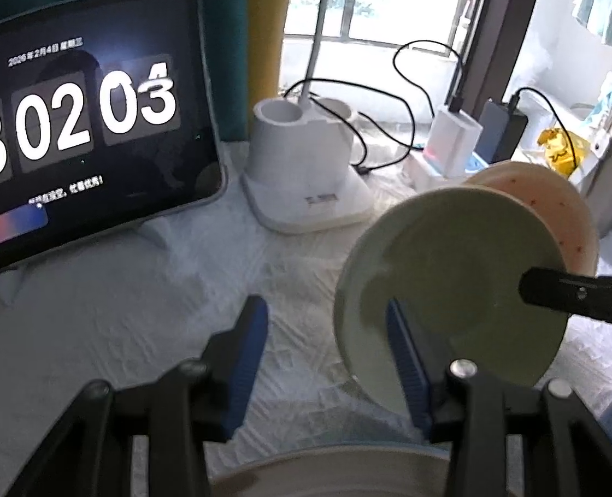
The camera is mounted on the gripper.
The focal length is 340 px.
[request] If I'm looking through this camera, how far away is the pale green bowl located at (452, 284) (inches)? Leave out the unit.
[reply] 6.4
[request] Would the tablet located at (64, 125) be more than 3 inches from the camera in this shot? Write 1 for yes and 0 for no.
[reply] 1
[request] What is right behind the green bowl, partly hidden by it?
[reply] A pinkish bowl with small red spots is right behind the green bowl.
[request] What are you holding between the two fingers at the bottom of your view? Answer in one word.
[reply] Nothing
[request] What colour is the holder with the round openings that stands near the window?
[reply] The holder is white.
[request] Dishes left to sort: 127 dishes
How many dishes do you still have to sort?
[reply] I still have 127 dishes to sort.
